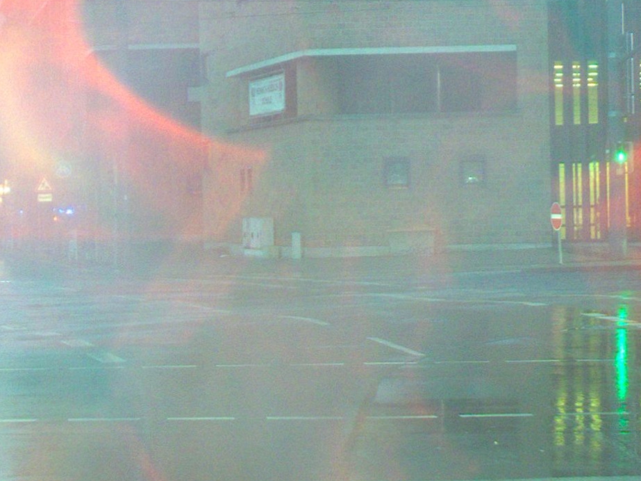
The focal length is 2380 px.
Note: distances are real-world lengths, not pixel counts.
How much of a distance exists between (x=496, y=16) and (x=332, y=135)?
638 centimetres

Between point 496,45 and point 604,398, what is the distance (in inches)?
2723

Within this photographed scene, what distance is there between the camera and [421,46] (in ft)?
247

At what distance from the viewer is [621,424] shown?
6.22 meters

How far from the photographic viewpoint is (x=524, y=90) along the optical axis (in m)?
77.0

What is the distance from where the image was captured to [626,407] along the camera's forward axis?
632cm

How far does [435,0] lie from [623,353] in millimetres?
69309

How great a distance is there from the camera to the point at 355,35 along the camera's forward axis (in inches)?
2962

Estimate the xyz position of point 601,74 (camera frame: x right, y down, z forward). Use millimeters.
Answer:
(8832, -5177, 74866)

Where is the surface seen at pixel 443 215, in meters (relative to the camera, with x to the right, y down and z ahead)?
(3.90, -0.81, 75.21)

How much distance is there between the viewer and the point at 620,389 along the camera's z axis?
620 centimetres

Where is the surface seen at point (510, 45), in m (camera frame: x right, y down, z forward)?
(6.01, -6.09, 74.94)

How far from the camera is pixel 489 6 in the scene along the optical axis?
75.0 metres

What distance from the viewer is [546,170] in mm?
75043

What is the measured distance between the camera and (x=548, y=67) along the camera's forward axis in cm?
7495

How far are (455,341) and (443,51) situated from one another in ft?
29.9
